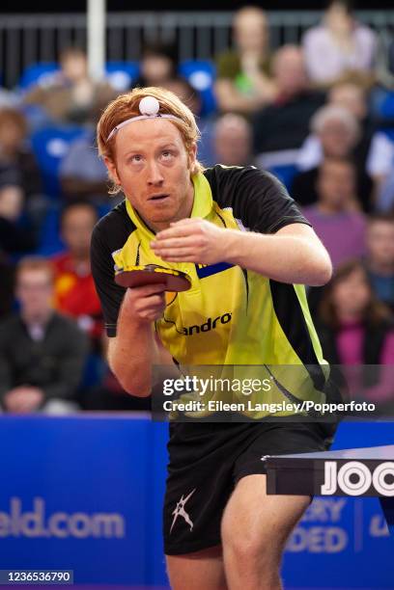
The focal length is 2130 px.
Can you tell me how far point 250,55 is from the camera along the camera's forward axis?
1770 cm

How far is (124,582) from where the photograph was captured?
9664mm

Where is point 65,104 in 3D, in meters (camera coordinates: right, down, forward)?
(-1.17, -1.69, 18.86)

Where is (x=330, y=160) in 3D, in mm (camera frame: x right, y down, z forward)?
(899, -906, 14305)

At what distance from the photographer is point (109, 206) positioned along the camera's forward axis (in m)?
16.1

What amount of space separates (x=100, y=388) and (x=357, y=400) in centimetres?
683

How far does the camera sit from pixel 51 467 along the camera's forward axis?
33.1 ft

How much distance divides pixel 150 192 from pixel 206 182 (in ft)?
1.61

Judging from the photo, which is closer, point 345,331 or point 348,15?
point 345,331

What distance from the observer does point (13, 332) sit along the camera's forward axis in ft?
41.7

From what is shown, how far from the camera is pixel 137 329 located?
6.13 metres

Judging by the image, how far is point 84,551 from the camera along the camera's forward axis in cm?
985

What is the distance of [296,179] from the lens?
48.4ft

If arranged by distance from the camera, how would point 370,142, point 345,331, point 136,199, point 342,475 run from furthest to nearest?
point 370,142, point 345,331, point 136,199, point 342,475

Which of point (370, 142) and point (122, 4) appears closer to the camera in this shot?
point (370, 142)

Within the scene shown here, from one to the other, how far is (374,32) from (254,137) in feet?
15.6

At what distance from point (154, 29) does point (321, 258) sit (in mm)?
17042

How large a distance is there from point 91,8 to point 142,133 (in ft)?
54.9

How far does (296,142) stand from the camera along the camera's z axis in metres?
16.1

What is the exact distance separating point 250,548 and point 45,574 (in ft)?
3.26

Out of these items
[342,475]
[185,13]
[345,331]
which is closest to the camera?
[342,475]

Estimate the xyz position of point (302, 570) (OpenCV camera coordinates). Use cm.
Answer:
(48, 125, 968)

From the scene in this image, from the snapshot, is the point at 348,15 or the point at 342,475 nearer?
the point at 342,475
